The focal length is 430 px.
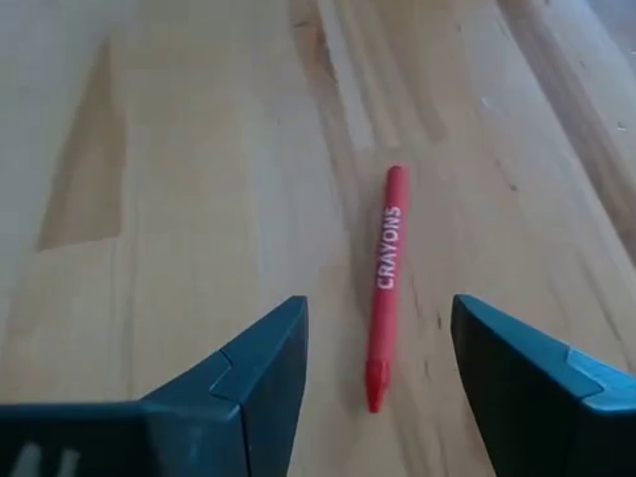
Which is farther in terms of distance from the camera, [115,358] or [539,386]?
[115,358]

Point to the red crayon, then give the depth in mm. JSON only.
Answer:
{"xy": [382, 281], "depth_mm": 141}

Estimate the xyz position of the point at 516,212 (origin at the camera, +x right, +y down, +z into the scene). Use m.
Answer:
(0.073, -0.010, 0.154)

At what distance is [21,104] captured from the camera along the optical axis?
0.646 feet

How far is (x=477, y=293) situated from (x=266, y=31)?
155mm

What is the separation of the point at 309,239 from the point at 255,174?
1.42 inches

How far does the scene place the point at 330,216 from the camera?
0.159m

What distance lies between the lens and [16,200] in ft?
0.570

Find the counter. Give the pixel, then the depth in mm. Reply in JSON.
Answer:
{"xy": [178, 158], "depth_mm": 177}

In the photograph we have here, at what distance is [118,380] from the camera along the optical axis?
0.140m

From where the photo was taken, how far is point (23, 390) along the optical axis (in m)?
0.141

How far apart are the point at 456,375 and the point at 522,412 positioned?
2.49 inches

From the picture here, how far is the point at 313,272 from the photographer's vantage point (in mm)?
150

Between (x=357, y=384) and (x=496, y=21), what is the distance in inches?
6.99

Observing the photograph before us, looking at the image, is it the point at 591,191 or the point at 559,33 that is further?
the point at 559,33

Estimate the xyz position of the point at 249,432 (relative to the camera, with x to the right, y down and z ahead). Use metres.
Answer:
(-0.010, 0.028, 0.062)

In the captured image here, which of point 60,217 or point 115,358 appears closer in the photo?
point 115,358

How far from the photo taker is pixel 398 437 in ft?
0.410

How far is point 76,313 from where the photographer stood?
151 millimetres
